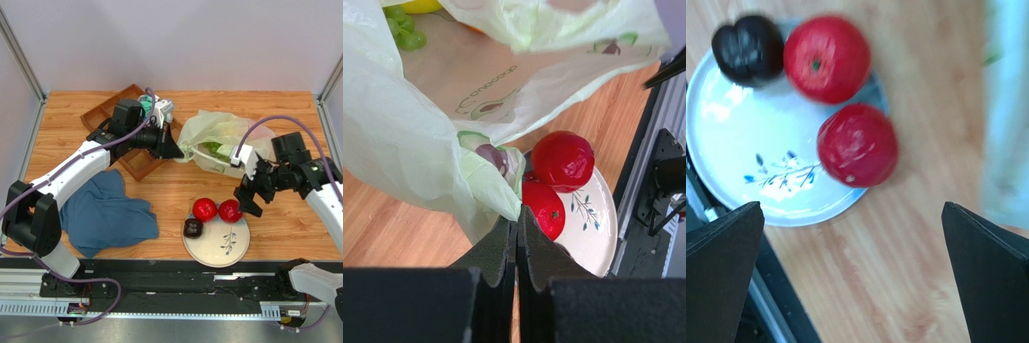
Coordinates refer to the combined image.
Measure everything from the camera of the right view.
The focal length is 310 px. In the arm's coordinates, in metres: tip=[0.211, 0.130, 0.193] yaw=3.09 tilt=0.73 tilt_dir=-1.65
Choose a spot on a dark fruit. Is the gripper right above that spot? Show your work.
Dark fruit: pixel (748, 49)
Going straight down, the gripper lands at: (850, 172)
Gap right in the picture ≈ -0.083 m
Gap up in the picture ≈ 0.102 m
Picture right, in the arm's axes = (cos(yaw), sin(yaw)) = (cos(3.09), sin(3.09)) = (-0.999, 0.052)
Picture up, in the arm's axes = (-sin(yaw), cos(yaw)) = (-0.052, -0.999)
Move = gap right × picture right + gap up × picture up = -0.083 × (-0.999, 0.052) + 0.102 × (-0.052, -0.999) = (0.078, -0.106) m
Goal = tip + move = (0.211, 0.130) + (0.078, -0.106) = (0.289, 0.024) m
Distance to move = √(0.078² + (-0.106)²) = 0.132 m
Lined up (within 0.02 m)? 0.132 ≥ 0.02, so no
